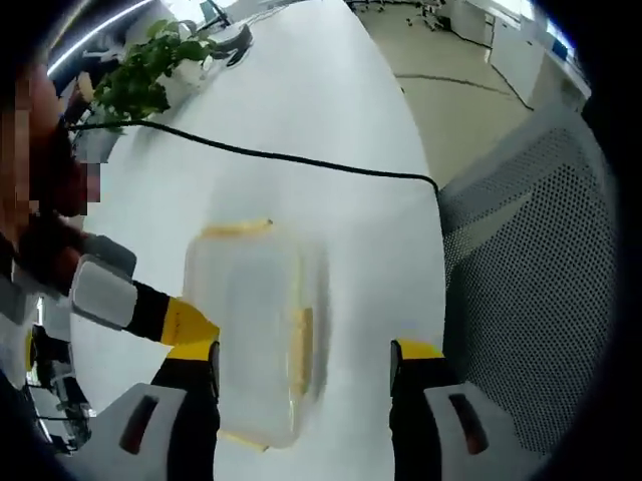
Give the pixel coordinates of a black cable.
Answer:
(300, 158)

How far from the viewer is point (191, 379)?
55 mm

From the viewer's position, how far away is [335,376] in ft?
0.58

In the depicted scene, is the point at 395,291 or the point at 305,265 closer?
the point at 395,291

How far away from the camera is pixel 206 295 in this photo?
235 millimetres

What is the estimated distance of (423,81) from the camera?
123.0 cm

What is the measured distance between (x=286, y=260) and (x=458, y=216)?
0.19 meters

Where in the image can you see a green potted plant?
(139,75)

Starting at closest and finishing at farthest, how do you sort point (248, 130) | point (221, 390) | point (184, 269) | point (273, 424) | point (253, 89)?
1. point (273, 424)
2. point (221, 390)
3. point (184, 269)
4. point (248, 130)
5. point (253, 89)

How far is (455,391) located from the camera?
5.5 cm

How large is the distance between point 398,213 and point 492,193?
102 millimetres

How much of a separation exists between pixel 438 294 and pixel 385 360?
8.1cm

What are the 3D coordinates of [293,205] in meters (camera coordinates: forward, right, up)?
(0.241, -0.024, 0.043)

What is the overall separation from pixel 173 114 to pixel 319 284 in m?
0.67

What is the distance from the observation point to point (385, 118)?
0.25 meters

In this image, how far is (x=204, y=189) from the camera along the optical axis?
29.0 cm

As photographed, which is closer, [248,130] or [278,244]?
[278,244]

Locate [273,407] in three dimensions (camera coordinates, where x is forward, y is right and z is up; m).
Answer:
(0.176, -0.044, -0.177)

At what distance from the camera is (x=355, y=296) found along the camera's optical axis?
196mm

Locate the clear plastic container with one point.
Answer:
(251, 321)

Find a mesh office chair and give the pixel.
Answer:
[531, 270]

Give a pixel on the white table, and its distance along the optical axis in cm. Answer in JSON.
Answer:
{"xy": [331, 121], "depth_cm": 26.9}
